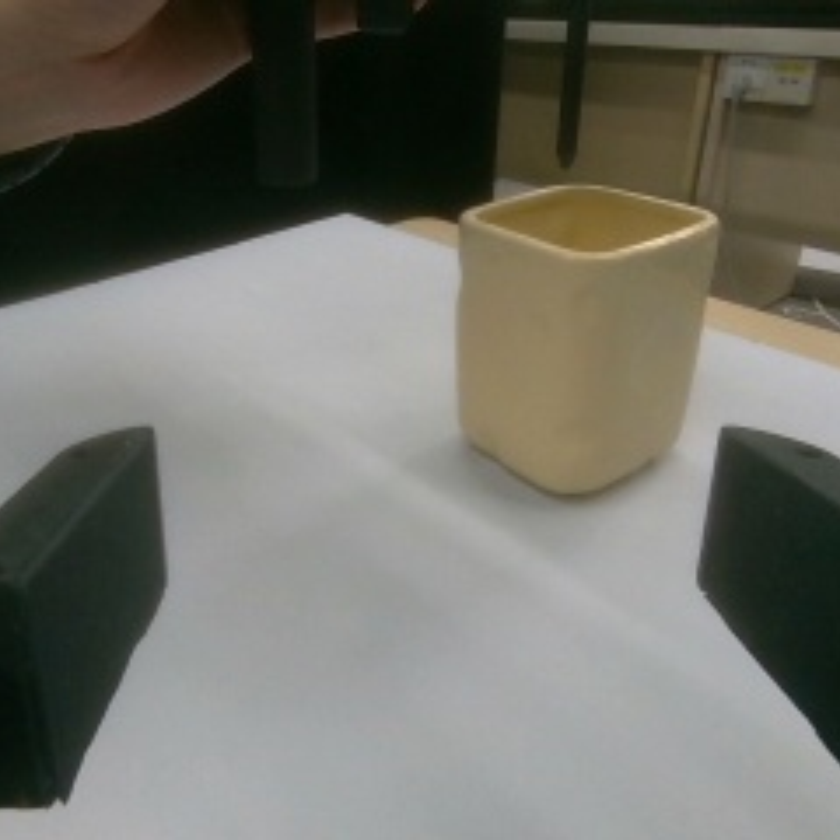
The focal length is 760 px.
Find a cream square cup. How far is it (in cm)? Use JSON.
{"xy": [589, 257], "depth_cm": 26.8}
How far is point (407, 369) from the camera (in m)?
0.44
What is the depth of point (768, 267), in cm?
173.5
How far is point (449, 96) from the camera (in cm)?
123.9
